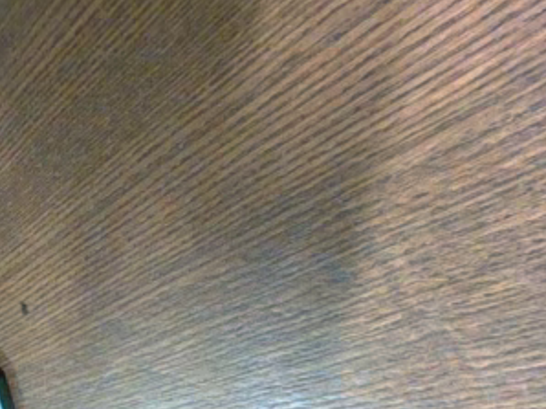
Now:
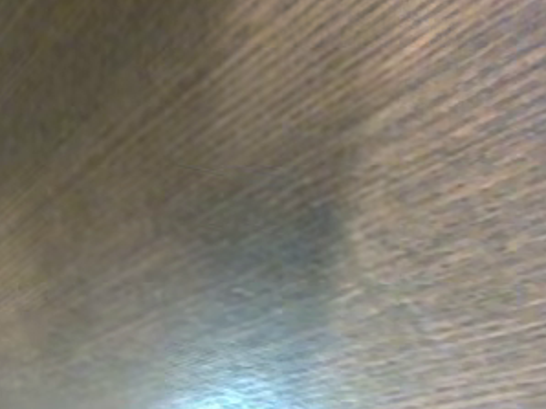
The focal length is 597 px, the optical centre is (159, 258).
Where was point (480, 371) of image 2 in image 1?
[522, 400]
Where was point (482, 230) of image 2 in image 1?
[528, 260]
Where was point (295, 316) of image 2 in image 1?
[334, 338]
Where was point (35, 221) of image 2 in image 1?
[75, 234]
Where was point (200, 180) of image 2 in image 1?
[243, 201]
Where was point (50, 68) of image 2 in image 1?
[97, 88]
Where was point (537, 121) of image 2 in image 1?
out of view
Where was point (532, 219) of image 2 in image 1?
out of view
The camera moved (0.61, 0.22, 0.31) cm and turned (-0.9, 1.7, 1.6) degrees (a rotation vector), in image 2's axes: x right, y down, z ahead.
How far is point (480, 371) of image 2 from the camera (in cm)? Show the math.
Match in image 1: (522, 400)
Lens distortion: small
With the camera's turn undone = (522, 400) rotated by (0.9, -1.7, -1.6) degrees = (501, 378)
Disparity in x = 501 − 480 = 21 px
Pixels from centre = 501 − 159 = 342 px
Depth = (focal length × move right − pixels from centre × move ahead) / disparity = (597 × 0.61 − 342 × 0.31) / 21 = (364.17 − 106.02) / 21 = 258.15 / 21 = 12.3 cm
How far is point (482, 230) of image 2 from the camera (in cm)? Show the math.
Match in image 1: (528, 260)
Lens distortion: small
With the camera's turn undone = (528, 260) rotated by (0.9, -1.7, -1.6) degrees = (504, 241)
Disparity in x = 504 − 482 = 22 px
Pixels from centre = 504 − 159 = 345 px
Depth = (focal length × move right − pixels from centre × move ahead) / disparity = (597 × 0.61 − 345 × 0.31) / 22 = (364.17 − 106.95) / 22 = 257.22 / 22 = 11.7 cm
